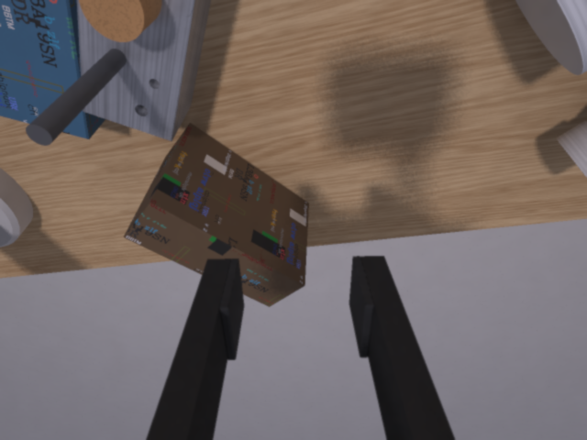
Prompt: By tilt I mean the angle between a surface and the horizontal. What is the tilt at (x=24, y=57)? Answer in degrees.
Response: 0 deg

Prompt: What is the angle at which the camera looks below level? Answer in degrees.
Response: 44 deg

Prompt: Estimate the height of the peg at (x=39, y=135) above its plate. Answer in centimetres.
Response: 6 centimetres

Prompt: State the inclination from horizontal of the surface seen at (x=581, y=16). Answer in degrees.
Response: 8 deg

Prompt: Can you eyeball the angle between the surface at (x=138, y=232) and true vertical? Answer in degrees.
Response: 90 deg

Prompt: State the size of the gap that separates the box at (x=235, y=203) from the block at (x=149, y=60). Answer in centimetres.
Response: 1 centimetre

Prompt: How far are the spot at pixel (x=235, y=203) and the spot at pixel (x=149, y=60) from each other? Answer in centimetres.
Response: 8 centimetres

